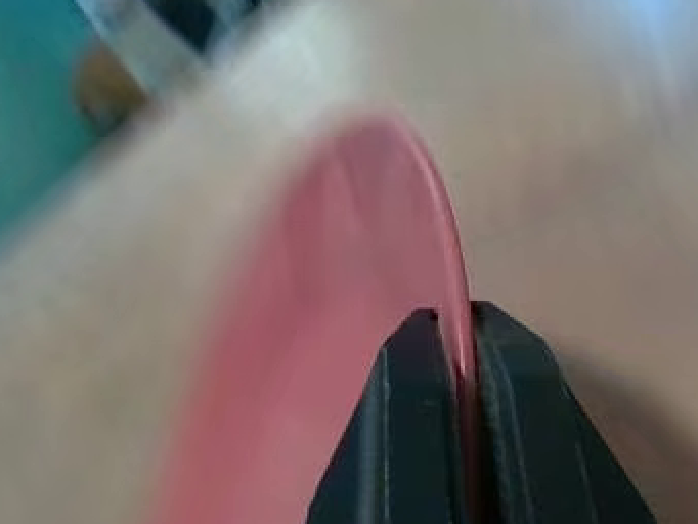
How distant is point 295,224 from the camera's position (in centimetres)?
21.2

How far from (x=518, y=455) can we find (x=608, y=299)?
0.111m

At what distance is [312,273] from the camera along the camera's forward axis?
212 millimetres

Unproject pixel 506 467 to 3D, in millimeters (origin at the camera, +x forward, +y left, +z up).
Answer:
(74, -14, -18)

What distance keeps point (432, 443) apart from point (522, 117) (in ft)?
0.622

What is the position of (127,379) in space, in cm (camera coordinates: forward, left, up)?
(36.1, 9.5, -5.0)

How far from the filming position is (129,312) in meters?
0.410

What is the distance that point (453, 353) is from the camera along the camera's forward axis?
0.096 meters

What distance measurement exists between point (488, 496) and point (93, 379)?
1.115 ft

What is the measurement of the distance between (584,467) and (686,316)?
0.097 m

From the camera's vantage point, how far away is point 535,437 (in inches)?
3.04

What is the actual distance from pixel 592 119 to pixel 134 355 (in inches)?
9.30

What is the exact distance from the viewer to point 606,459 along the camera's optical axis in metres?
0.076

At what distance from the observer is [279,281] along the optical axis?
8.72 inches

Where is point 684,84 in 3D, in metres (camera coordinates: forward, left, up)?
(0.205, -0.085, 0.045)

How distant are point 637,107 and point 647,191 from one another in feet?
0.113

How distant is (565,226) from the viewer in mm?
202

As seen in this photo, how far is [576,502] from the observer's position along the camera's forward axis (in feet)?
0.235
